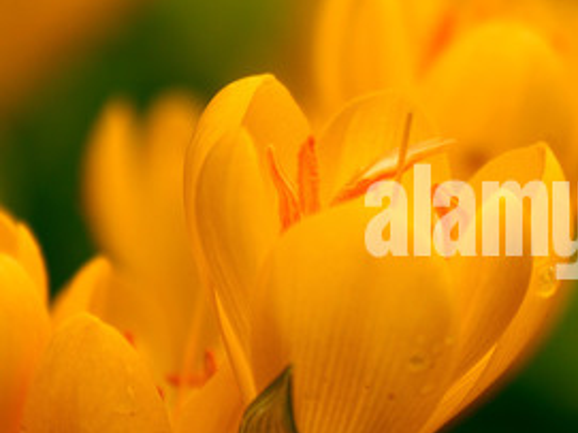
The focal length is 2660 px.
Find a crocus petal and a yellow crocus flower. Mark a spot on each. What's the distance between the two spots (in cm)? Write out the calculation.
Crocus petal: at (352, 346), depth ≈ 23.9 cm
Yellow crocus flower: at (340, 291), depth ≈ 23.5 cm
Gap in the image plane ≈ 0.5 cm
Depth gap = 23.9 - 23.5 = 0.4 cm
Distance = √(gap in the image plane² + depth gap²) = √(0.5² + 0.4²) = 0.6 cm
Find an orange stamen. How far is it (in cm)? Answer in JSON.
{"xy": [282, 193], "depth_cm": 24.2}
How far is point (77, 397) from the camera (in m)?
0.24
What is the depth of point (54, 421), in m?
0.24
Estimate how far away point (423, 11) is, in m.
0.31
